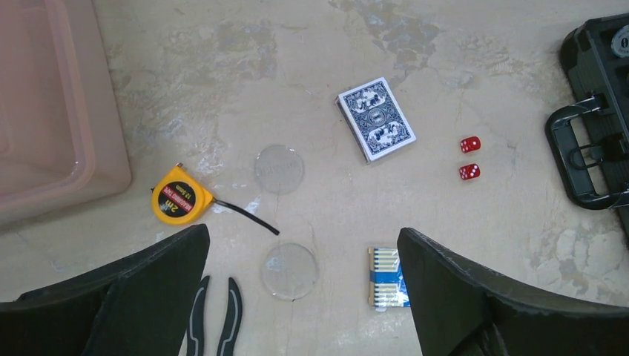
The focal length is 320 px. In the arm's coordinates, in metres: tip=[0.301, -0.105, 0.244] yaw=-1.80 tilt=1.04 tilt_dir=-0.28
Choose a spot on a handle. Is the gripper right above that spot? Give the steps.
Handle: pixel (584, 196)
Going straight down, the gripper lands at: (293, 238)
Error right in the image ~ 0.369 m
Error up in the image ~ 0.054 m
Image right, in the arm's axes = (cos(yaw), sin(yaw)) = (cos(-1.80), sin(-1.80)) = (-0.227, -0.974)
Image up, in the arm's axes = (-sin(yaw), cos(yaw)) = (0.974, -0.227)
Move = error right * image right + error up * image up = 0.369 * (-0.227, -0.974) + 0.054 * (0.974, -0.227) = (-0.031, -0.372) m
New position = tip + move = (0.301, -0.105) + (-0.031, -0.372) = (0.270, -0.477) m
Distance to move = sqrt((-0.031)**2 + (-0.372)**2) = 0.373 m
Lined up (within 0.02 m)? 0.373 >= 0.02, so no
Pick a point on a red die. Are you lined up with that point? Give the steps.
Red die: pixel (468, 170)
Going straight down, the gripper lands at: (293, 238)
Error right in the image ~ 0.214 m
Error up in the image ~ 0.083 m
Image right, in the arm's axes = (cos(yaw), sin(yaw)) = (cos(-1.80), sin(-1.80)) = (-0.227, -0.974)
Image up, in the arm's axes = (-sin(yaw), cos(yaw)) = (0.974, -0.227)
Move = error right * image right + error up * image up = 0.214 * (-0.227, -0.974) + 0.083 * (0.974, -0.227) = (0.032, -0.227) m
New position = tip + move = (0.301, -0.105) + (0.032, -0.227) = (0.333, -0.332) m
Distance to move = sqrt(0.032**2 + (-0.227)**2) = 0.229 m
Lined up (within 0.02 m)? 0.229 >= 0.02, so no
